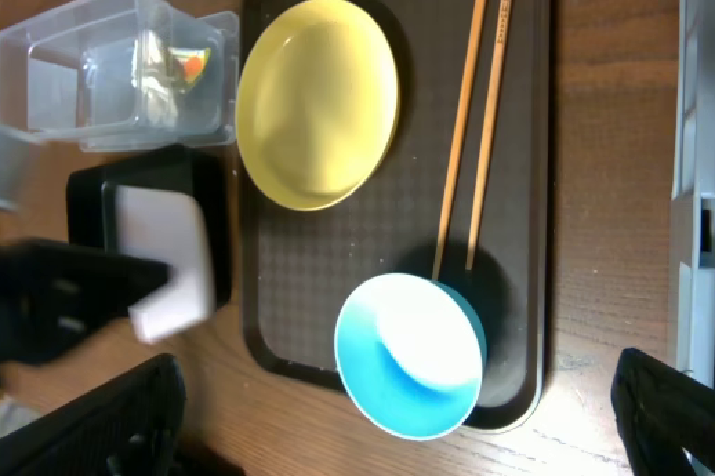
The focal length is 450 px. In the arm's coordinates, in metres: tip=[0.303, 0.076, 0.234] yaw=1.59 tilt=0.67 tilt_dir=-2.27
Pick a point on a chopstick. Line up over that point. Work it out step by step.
Chopstick: at (478, 221)
Where the gripper would land: (574, 277)
Error right in the picture ≈ -0.066 m
Error up in the picture ≈ 0.038 m
Picture right, in the arm's axes = (cos(yaw), sin(yaw)) = (cos(1.59), sin(1.59)) = (-0.019, 1.000)
Picture up, in the arm's axes = (-sin(yaw), cos(yaw)) = (-1.000, -0.019)
Move = error right · picture right + error up · picture up = -0.066 · (-0.019, 1.000) + 0.038 · (-1.000, -0.019) = (-0.037, -0.067) m
New position = tip + move = (0.303, 0.076) + (-0.037, -0.067) = (0.266, 0.009) m
Distance to move = √((-0.037)² + (-0.067)²) = 0.077 m
Lined up before moving (within 0.02 m)? 0.077 ≥ 0.02, so no
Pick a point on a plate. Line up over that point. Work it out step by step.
Plate: at (318, 91)
Where the gripper would land: (574, 277)
Error right in the picture ≈ -0.216 m
Error up in the picture ≈ 0.156 m
Picture right, in the arm's axes = (cos(yaw), sin(yaw)) = (cos(1.59), sin(1.59)) = (-0.019, 1.000)
Picture up, in the arm's axes = (-sin(yaw), cos(yaw)) = (-1.000, -0.019)
Move = error right · picture right + error up · picture up = -0.216 · (-0.019, 1.000) + 0.156 · (-1.000, -0.019) = (-0.152, -0.219) m
New position = tip + move = (0.303, 0.076) + (-0.152, -0.219) = (0.151, -0.143) m
Distance to move = √((-0.152)² + (-0.219)²) = 0.267 m
Lined up before moving (within 0.02 m)? 0.267 ≥ 0.02, so no
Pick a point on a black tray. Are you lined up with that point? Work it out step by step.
Black tray: at (315, 251)
Where the gripper would land: (574, 277)
Error right in the picture ≈ -0.224 m
Error up in the picture ≈ 0.010 m
Picture right, in the arm's axes = (cos(yaw), sin(yaw)) = (cos(1.59), sin(1.59)) = (-0.019, 1.000)
Picture up, in the arm's axes = (-sin(yaw), cos(yaw)) = (-1.000, -0.019)
Move = error right · picture right + error up · picture up = -0.224 · (-0.019, 1.000) + 0.010 · (-1.000, -0.019) = (-0.006, -0.224) m
New position = tip + move = (0.303, 0.076) + (-0.006, -0.224) = (0.297, -0.148) m
Distance to move = √((-0.006)² + (-0.224)²) = 0.224 m
Lined up (within 0.02 m)? 0.224 ≥ 0.02, so no
